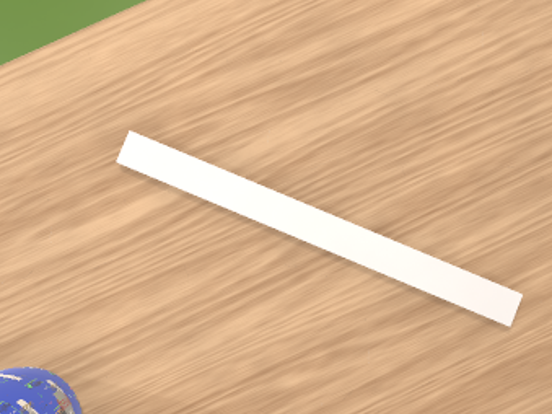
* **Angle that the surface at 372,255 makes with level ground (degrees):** 0
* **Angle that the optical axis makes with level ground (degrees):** 88
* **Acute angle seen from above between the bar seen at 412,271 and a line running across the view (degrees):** 23
